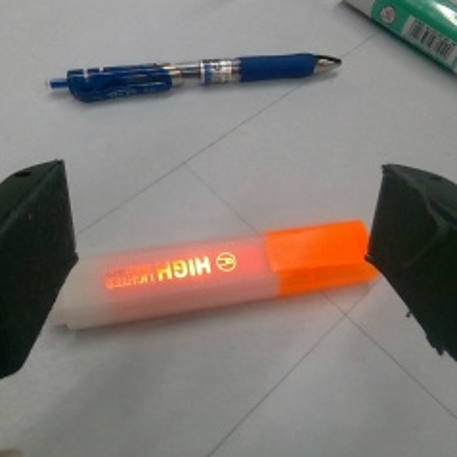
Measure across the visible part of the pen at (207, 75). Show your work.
True span ≈ 14.8 cm
Endpoints: (50, 88), (338, 65)
Span in the image = sqrt((338 - 50)^2 + (88 - 65)^2) = 289 px
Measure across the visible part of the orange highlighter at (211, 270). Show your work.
True span ≈ 2.3 cm
Endpoints: (207, 241), (217, 305)
Span in the image = sqrt((217 - 207)^2 + (305 - 241)^2) = 65 px
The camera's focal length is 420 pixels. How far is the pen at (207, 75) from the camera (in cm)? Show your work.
Depth = focal length * true span / span in the image = 420 * 14.8 / 289 = 21.5 cm
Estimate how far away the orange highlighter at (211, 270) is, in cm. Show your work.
Depth = focal length * true span / span in the image = 420 * 2.3 / 65 = 14.9 cm
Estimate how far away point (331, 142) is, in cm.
19.5
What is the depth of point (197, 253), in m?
0.151
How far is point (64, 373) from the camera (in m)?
0.140
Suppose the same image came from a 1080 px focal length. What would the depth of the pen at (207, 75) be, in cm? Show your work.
Depth = focal length * true span / span in the image = 1080 * 14.8 / 289 = 55.3 cm
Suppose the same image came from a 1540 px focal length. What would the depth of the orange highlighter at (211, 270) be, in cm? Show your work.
Depth = focal length * true span / span in the image = 1540 * 2.3 / 65 = 54.5 cm
